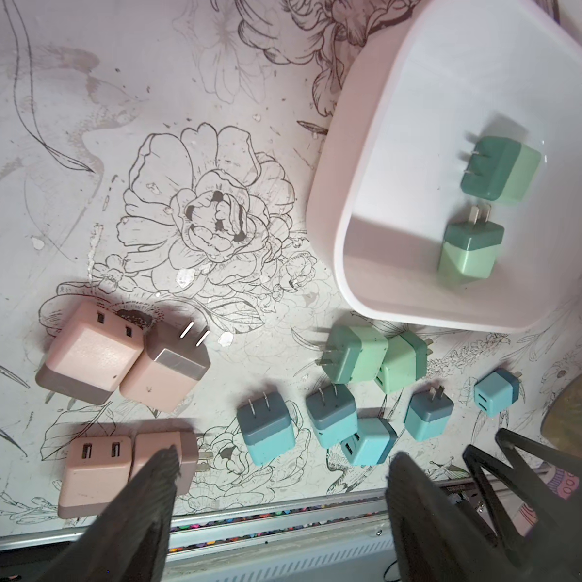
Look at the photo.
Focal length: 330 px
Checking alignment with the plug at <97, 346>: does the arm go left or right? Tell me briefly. From what I can see, left.
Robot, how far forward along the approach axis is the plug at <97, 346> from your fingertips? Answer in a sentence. I'd say 8.8 cm.
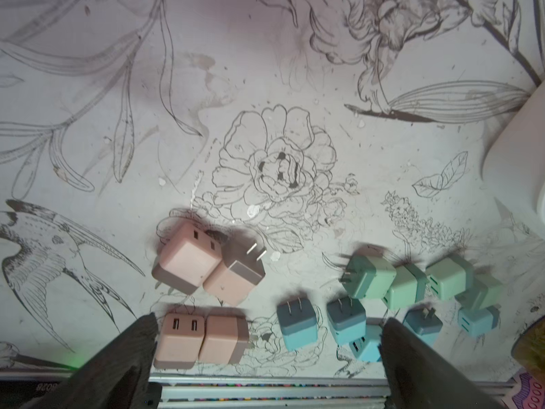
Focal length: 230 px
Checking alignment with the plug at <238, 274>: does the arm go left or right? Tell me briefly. From what I can see, left.
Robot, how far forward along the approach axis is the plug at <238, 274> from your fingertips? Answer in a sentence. I'd say 9.2 cm.
